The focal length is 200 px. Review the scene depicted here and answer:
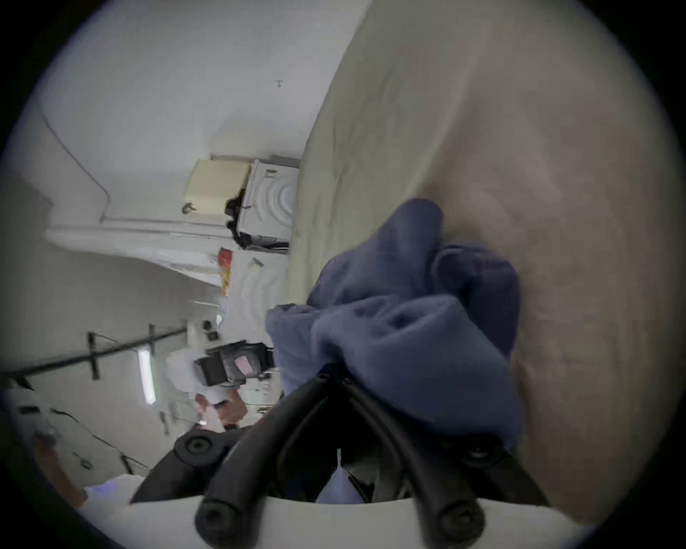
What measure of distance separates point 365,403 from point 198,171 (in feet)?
5.895

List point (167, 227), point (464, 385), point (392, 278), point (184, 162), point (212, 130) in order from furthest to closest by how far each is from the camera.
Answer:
point (167, 227), point (184, 162), point (212, 130), point (392, 278), point (464, 385)

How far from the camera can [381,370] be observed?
0.070 meters

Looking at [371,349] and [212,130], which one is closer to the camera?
[371,349]

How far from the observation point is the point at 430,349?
6.4 cm

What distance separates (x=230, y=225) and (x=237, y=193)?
231mm

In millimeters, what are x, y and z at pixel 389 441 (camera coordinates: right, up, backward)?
(15, -53, -50)

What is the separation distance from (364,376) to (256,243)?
130.2cm

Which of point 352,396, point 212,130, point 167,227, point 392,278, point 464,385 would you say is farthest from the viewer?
point 167,227

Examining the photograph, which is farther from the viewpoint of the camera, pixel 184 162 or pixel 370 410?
pixel 184 162

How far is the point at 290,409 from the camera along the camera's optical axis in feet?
0.208

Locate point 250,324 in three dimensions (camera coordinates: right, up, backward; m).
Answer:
(-0.533, -0.286, -1.072)

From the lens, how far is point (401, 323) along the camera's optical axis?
0.270 feet

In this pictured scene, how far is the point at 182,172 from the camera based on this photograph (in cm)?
130.0

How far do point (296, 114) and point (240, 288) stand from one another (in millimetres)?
1094

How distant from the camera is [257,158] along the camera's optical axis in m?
1.326

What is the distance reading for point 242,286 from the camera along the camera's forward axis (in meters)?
1.097

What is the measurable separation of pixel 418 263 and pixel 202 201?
1.576 m

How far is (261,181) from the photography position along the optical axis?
1.234 meters

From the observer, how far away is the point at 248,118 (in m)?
0.928

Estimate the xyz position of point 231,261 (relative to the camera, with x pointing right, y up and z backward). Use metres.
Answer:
(-0.668, 0.081, -1.100)

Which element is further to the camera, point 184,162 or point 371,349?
point 184,162

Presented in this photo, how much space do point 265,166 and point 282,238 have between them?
0.587 m
